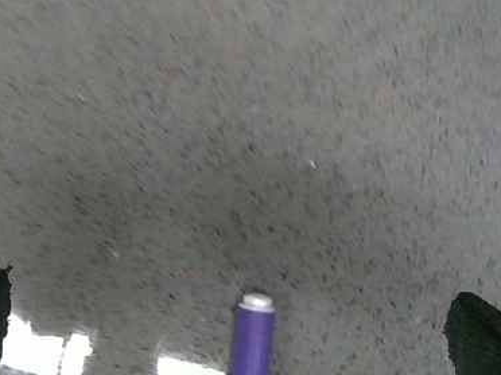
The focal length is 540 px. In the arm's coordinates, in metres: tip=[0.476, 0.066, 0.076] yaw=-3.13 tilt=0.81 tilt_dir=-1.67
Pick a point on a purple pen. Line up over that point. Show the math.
Purple pen: at (256, 315)
Spot straight below the gripper: (161, 313)
Offset right in the picture: about 0.036 m
Offset up in the picture: about 0.000 m
Picture right, in the arm's axes = (cos(yaw), sin(yaw)) = (cos(-3.13), sin(-3.13)) = (-1.000, -0.012)
Picture up, in the arm's axes = (-sin(yaw), cos(yaw)) = (0.012, -1.000)
Move = offset right * picture right + offset up * picture up = 0.036 * (-1.000, -0.012) + 0.000 * (0.012, -1.000) = (-0.036, 0.000) m
Target = tip + move = (0.476, 0.066) + (-0.036, 0.000) = (0.440, 0.066) m
Length of the move = sqrt((-0.036)^2 + 0.000^2) = 0.036 m
Lined up before the move (within 0.02 m)? 0.036 >= 0.02, so no
